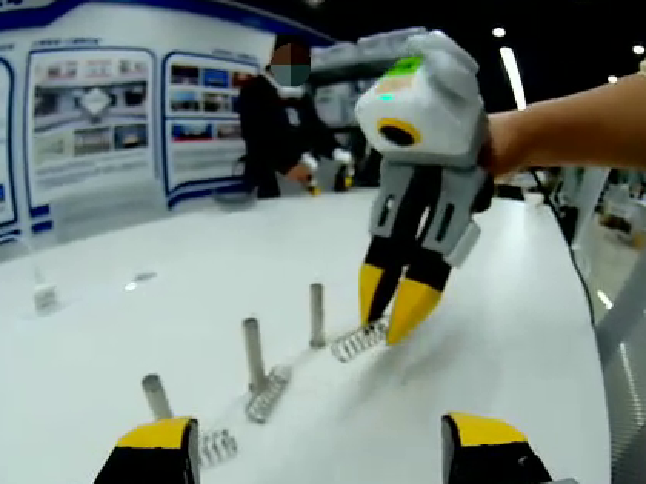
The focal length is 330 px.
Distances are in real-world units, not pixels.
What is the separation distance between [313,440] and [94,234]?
3.296ft

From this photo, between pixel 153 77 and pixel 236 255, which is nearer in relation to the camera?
pixel 236 255

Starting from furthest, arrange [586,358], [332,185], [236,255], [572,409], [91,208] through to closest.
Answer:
1. [332,185]
2. [91,208]
3. [236,255]
4. [586,358]
5. [572,409]

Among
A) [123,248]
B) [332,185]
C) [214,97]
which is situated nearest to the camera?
[123,248]

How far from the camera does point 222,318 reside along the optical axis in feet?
1.090

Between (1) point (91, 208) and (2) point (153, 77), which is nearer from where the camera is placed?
(1) point (91, 208)

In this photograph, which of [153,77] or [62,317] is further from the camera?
[153,77]

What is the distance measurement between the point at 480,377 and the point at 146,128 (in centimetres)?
231.4

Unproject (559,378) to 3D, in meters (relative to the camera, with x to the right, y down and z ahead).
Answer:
(0.201, 0.110, 0.204)

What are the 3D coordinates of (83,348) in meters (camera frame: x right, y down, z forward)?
(-0.247, 0.104, 0.257)

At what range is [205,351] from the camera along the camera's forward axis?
27.0cm

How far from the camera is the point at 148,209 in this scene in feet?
3.403

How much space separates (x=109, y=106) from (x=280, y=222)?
1.698 meters

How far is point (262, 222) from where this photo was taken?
0.881 meters

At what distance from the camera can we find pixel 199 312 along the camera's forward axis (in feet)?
1.132

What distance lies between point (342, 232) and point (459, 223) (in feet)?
1.765

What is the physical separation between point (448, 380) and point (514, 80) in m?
4.782

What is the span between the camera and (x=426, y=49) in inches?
6.25

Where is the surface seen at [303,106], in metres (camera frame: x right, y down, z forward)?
(-0.081, -0.600, 1.356)

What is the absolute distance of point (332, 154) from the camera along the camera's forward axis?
1.458m

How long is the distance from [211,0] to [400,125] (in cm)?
284.1

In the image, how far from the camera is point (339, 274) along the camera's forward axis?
466mm

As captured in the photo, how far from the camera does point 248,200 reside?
111.3 cm
